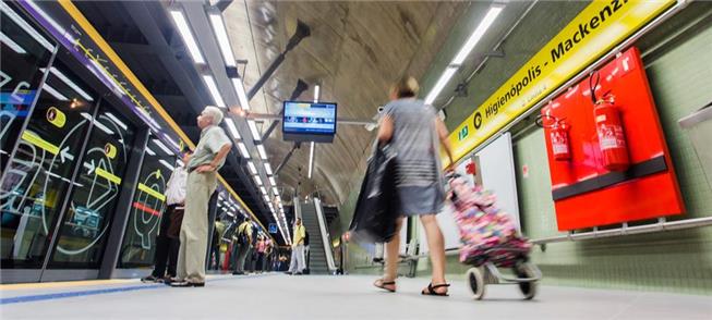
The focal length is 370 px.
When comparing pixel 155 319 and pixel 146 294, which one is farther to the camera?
pixel 146 294

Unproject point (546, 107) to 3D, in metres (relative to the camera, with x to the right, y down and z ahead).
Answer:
(1.92, -0.53, 3.74)

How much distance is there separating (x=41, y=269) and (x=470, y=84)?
5857 millimetres

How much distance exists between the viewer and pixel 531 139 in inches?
166

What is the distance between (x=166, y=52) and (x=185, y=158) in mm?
3457

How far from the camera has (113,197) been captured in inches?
192

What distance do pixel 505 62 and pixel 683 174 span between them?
276 centimetres

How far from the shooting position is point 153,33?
5672 millimetres

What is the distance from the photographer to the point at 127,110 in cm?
471

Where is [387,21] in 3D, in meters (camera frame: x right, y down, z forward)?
(0.56, -2.45, 6.55)

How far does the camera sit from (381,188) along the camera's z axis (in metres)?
2.34

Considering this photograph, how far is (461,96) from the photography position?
6.16 m

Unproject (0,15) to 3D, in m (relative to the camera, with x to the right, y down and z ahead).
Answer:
(-2.72, -1.10, 2.85)

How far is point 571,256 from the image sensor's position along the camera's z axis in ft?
11.3

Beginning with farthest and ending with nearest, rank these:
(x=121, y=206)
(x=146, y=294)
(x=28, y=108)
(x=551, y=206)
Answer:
(x=121, y=206), (x=551, y=206), (x=28, y=108), (x=146, y=294)

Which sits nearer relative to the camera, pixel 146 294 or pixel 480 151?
pixel 146 294

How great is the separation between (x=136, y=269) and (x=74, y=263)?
1351 millimetres

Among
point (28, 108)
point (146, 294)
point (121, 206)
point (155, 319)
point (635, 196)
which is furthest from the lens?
point (121, 206)

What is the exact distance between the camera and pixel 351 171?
14.9 m

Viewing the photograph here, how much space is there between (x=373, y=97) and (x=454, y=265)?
4310mm

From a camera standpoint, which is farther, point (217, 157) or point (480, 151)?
point (480, 151)

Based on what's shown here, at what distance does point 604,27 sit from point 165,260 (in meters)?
4.47

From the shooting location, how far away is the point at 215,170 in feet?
9.98
